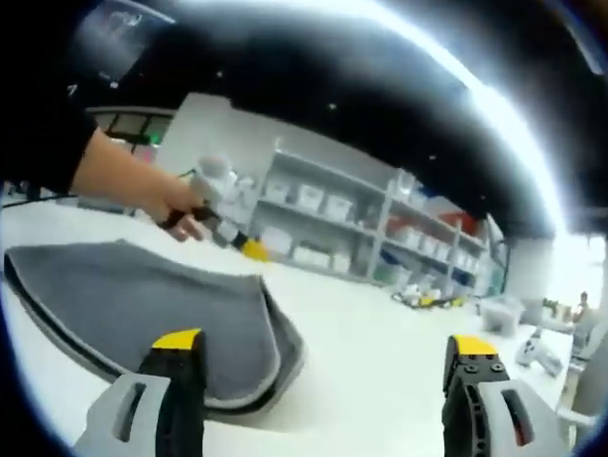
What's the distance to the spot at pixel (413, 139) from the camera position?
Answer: 2.55 m
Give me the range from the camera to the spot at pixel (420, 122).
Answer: 2.21 m
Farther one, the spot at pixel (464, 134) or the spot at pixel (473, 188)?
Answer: the spot at pixel (473, 188)
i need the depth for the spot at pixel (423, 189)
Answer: 3.44 m
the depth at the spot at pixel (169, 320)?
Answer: 0.18 m
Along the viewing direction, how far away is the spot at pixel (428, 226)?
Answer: 3.11 m
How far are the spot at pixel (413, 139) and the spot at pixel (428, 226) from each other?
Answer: 1.47 m
